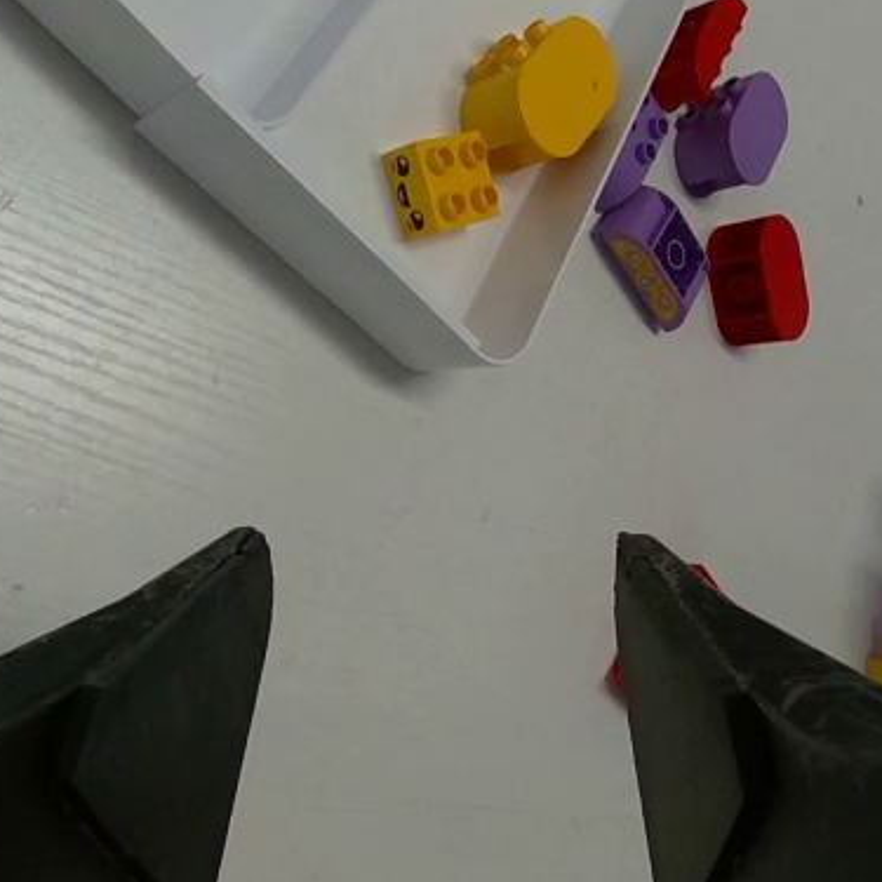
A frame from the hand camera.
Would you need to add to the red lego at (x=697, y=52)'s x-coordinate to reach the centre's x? no
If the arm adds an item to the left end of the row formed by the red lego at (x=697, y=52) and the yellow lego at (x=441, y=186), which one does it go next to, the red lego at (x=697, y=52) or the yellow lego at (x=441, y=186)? the yellow lego
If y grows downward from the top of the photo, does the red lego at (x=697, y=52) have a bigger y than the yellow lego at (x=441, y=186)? no
